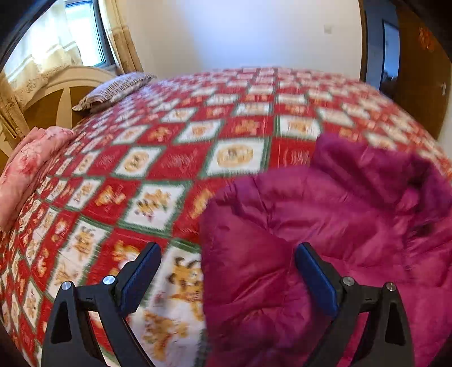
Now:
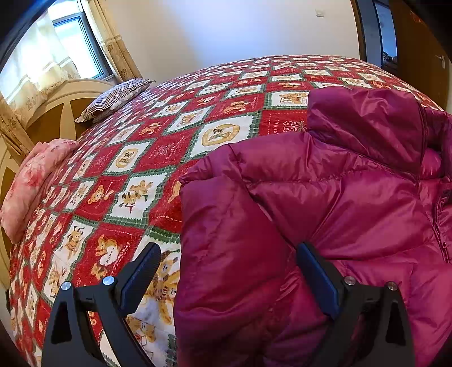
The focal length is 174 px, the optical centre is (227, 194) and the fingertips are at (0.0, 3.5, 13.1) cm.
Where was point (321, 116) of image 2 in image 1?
[327, 159]
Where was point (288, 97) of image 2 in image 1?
[294, 125]
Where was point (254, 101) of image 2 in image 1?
[263, 124]
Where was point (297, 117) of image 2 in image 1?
[303, 148]
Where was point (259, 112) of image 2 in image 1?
[269, 138]
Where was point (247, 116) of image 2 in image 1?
[259, 140]
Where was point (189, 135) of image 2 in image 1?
[202, 150]
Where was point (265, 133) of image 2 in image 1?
[276, 162]
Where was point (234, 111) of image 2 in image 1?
[245, 133]
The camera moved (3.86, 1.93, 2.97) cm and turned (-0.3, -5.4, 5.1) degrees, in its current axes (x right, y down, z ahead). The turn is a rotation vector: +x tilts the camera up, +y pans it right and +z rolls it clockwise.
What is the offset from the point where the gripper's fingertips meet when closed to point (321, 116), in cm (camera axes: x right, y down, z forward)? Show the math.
Match in image 1: (327, 159)
Lens distortion: too large to triangulate
Depth ≈ 12.7 cm
Right of the camera ≈ 8.3 cm
Down from the camera ≈ -6.9 cm
Offset = (right, down, depth) - fingertips = (8.3, -6.9, 12.7) - (0.0, 3.5, 13.1) = (8.3, -10.4, -0.4) cm
Would closing now pinch that exact spot? no
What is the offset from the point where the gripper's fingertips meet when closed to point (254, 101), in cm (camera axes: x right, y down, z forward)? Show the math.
Match in image 1: (263, 124)
Lens distortion: significant, but it mostly cancels in the depth
Without the rotation = (263, 124) rotated by (0.3, 5.4, -5.1) degrees = (274, 118)
Parallax in x = 274 - 254 = 20 px
Pixels from centre = 274 - 227 = 47 px
Depth = (focal length × move right - pixels from centre × move ahead) / parallax = (174 × 3.86 - 47 × 2.97) / 20 = (671.64 - 139.59) / 20 = 532.05 / 20 = 26.6 cm
Right of the camera ≈ 4.5 cm
Down from the camera ≈ -16.0 cm
Offset = (right, down, depth) - fingertips = (4.5, -16.0, 26.6) - (0.0, 3.5, 13.1) = (4.5, -19.5, 13.5) cm
Would closing now pinch that exact spot? no
